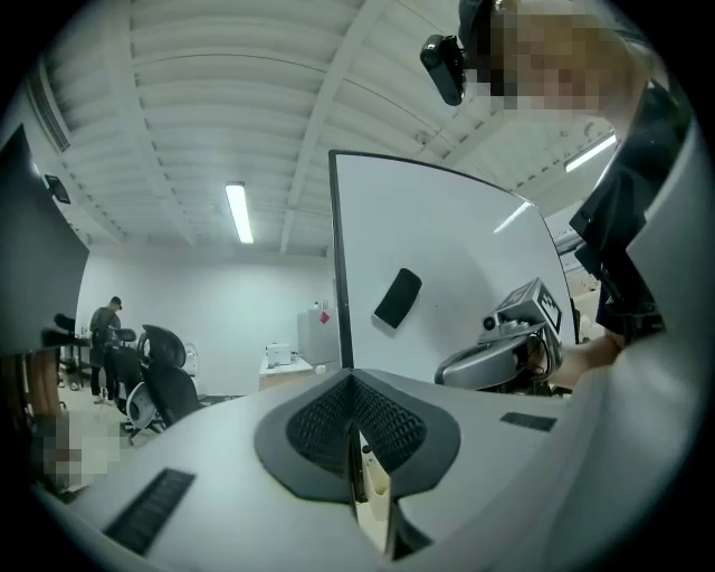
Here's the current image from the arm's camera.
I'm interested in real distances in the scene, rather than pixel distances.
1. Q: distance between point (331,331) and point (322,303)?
Approximately 2.6 feet.
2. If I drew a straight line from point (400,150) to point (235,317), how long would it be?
Roughly 11.2 feet.
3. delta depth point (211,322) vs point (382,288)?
It's 6.4 feet farther away.
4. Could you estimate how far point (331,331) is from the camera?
The depth is 8.5 feet.
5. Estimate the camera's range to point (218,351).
Close to 7.3 feet.
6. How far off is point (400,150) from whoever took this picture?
Maybe 5.1 feet.
